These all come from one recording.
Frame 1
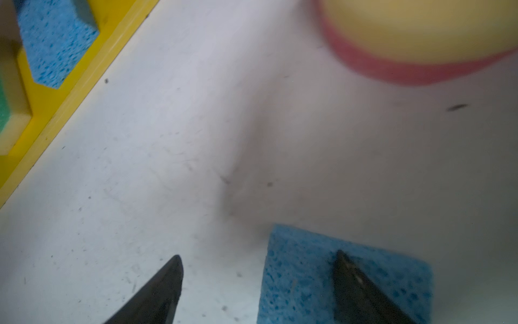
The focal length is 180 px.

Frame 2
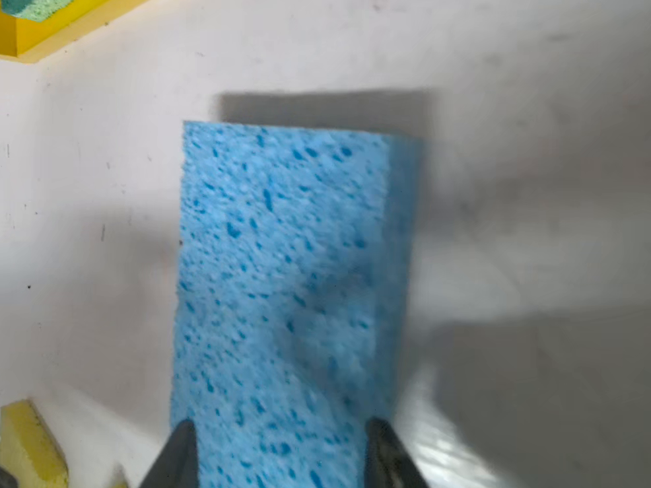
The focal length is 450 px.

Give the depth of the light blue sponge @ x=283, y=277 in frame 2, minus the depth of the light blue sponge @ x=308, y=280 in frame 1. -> 2.2 cm
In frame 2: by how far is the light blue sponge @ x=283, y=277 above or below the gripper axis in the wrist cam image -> 1.7 cm up
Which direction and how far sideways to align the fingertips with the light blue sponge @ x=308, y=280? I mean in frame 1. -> 2.6 cm to the right
